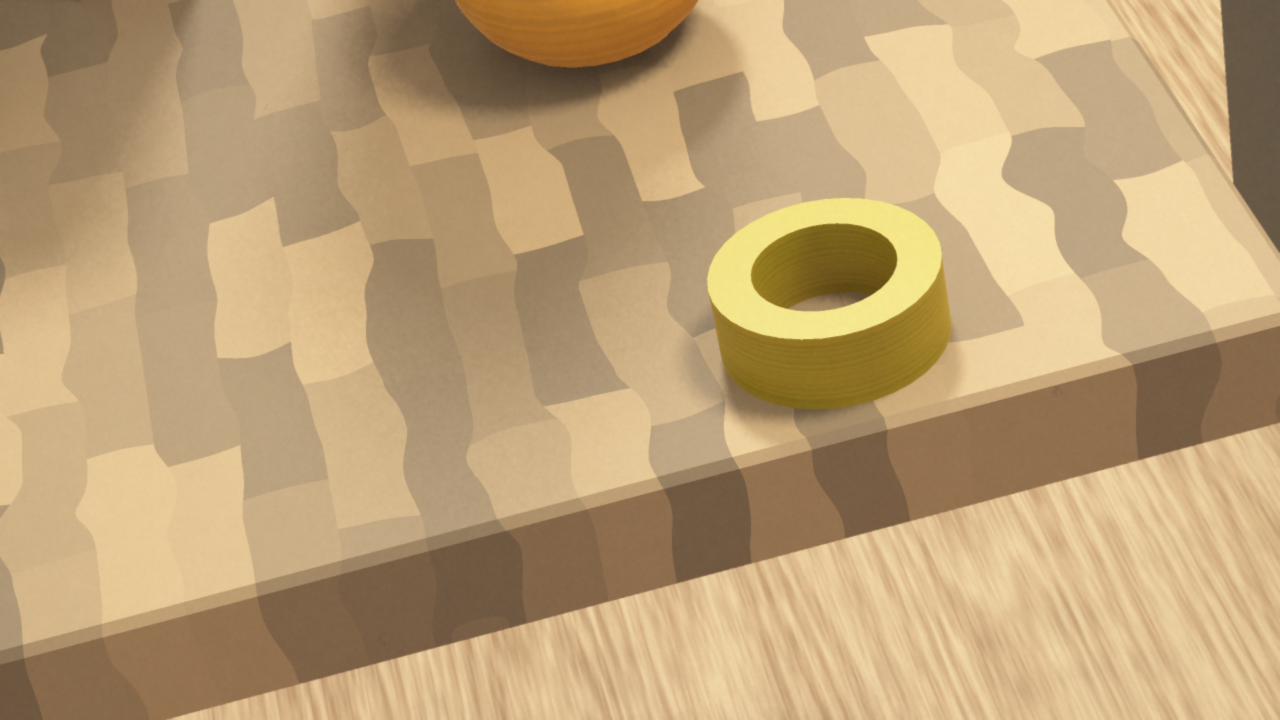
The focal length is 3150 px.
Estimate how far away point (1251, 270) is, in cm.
68.4
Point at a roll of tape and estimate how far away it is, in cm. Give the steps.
Location: (839, 339)
Opposite edges: (714, 321), (945, 286)
Apparent span = √((945 − 714)² + (321 − 286)²) = 234 px
Physical span ≈ 5.0 cm
Depth = focal length × physical span / apparent span = 3150 × 5.0 / 234 = 67.3 cm
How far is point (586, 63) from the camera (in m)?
0.783
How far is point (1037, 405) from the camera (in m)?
0.670
